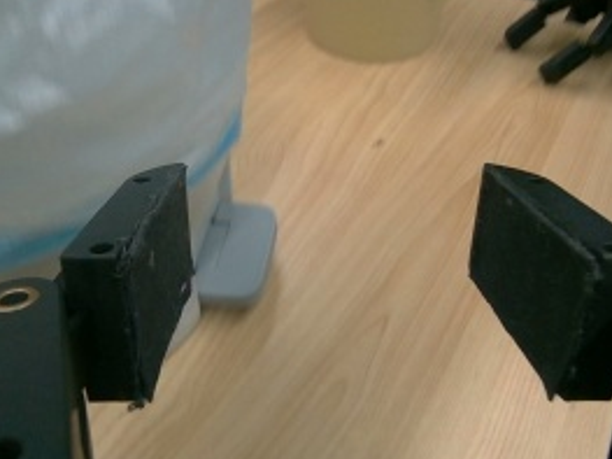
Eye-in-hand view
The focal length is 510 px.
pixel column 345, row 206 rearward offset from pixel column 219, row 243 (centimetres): 6.5
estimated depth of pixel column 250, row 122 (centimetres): 41.8
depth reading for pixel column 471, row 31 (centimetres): 53.1
